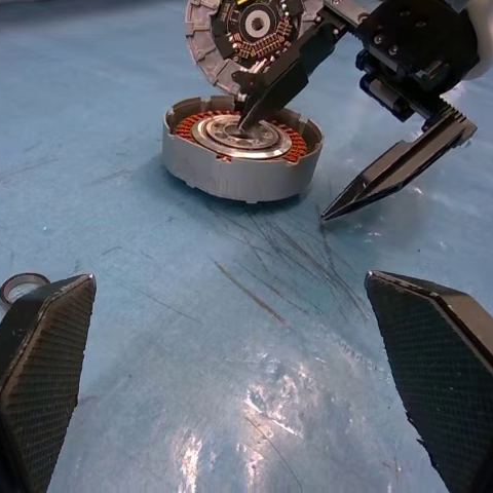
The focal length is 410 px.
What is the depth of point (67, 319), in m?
0.088
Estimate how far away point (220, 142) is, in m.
0.227
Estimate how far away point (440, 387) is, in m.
0.075
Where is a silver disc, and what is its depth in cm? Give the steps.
Pixel: (217, 133)
Edge pixels: (192, 127), (290, 148)
Size in pixels = √((290 − 192)² + (148 − 127)²) = 100 px
True size ≈ 5.9 cm
Depth = focal length × true size / size in pixels = 410 × 5.9 / 100 = 24.2 cm
